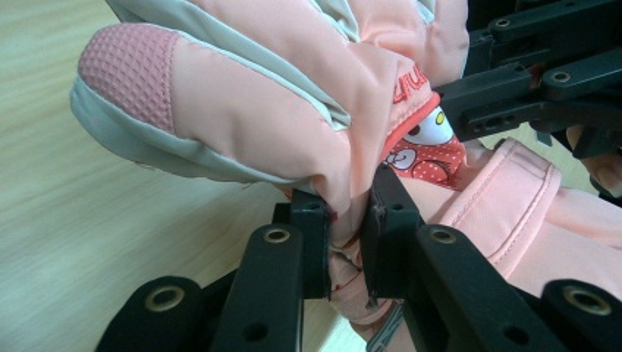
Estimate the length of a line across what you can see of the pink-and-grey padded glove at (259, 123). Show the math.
Actual span ≈ 7.6 cm
Endpoints: (78, 70), (382, 159)
Span in pixels = √((382 - 78)² + (159 - 70)²) = 317 px
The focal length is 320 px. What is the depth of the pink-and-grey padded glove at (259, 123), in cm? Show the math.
Distance = focal length × actual span / span in pixels = 320 × 7.6 / 317 = 7.7 cm
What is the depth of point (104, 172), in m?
0.20
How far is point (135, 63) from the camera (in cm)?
6.9
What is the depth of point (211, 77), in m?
0.07
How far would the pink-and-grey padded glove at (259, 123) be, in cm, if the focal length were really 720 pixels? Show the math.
Distance = focal length × actual span / span in pixels = 720 × 7.6 / 317 = 17.3 cm
